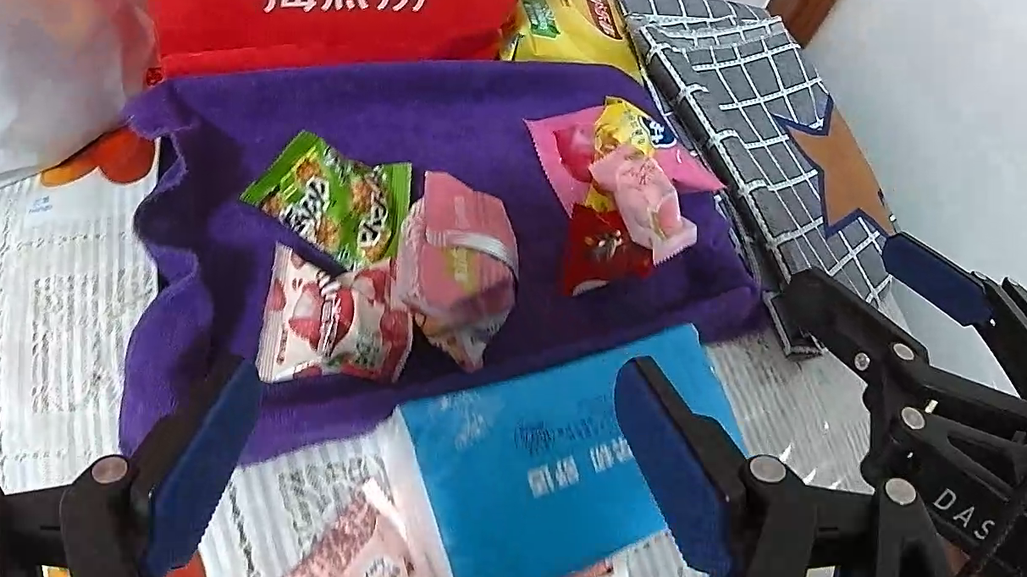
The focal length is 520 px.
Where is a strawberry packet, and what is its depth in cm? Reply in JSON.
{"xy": [333, 326], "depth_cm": 22.6}
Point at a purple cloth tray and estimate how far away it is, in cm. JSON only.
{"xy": [447, 111], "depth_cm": 34.7}
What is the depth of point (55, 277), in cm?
22.8
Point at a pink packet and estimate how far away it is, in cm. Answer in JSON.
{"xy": [460, 250], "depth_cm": 20.4}
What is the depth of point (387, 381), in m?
0.235
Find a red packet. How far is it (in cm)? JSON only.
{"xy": [604, 255], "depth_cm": 27.8}
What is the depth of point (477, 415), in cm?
18.6
